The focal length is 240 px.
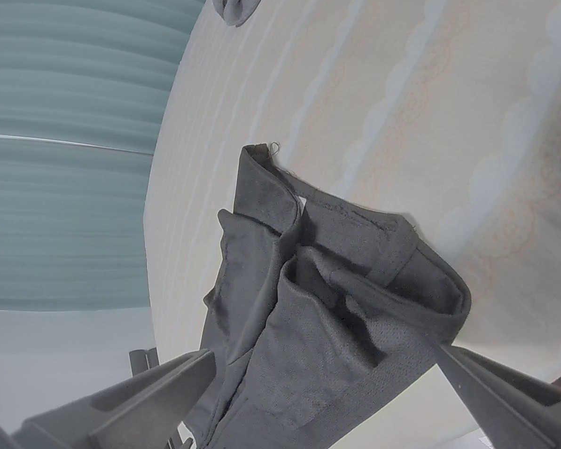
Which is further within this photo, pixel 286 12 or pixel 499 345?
pixel 286 12

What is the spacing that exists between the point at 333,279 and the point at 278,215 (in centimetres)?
8.5

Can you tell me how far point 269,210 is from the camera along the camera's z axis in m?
0.209

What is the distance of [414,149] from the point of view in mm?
110

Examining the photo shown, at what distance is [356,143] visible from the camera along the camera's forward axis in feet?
0.470

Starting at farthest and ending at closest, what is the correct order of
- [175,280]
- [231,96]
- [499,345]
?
[175,280]
[231,96]
[499,345]

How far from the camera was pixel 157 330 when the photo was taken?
0.873m

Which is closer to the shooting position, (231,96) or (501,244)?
(501,244)

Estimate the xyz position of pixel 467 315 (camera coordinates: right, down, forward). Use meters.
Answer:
(0.076, 0.038, 0.078)

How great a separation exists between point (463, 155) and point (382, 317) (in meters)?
0.086

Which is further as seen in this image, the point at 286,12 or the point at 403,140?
the point at 286,12

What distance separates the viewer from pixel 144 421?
0.053 meters

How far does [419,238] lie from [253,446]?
0.911ft

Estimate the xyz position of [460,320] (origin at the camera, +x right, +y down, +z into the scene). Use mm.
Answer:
(72, 39, 78)

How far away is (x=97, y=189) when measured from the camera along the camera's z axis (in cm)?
150.5

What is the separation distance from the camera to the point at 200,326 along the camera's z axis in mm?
383

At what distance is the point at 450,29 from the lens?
0.090 metres

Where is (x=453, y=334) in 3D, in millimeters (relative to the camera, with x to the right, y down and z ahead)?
(70, 46, 79)

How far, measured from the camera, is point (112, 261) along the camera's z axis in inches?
76.00

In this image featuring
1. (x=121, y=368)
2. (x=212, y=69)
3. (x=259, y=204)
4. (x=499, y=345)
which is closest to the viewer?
(x=499, y=345)

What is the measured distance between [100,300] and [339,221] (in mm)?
2795

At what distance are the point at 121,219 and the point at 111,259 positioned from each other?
0.458m

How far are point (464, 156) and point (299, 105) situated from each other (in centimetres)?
14.7
